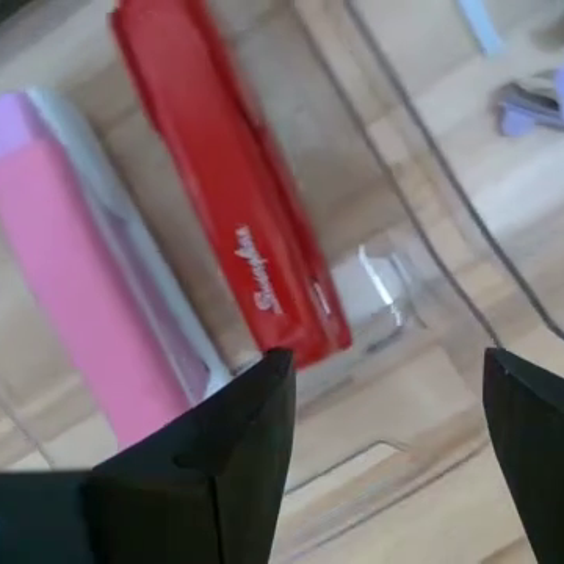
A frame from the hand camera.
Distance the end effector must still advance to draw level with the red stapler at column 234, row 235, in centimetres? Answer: roughly 9.8 centimetres
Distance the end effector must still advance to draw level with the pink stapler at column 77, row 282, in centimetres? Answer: roughly 8.4 centimetres
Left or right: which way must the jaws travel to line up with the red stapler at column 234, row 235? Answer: left
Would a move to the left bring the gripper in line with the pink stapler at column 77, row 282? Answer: yes
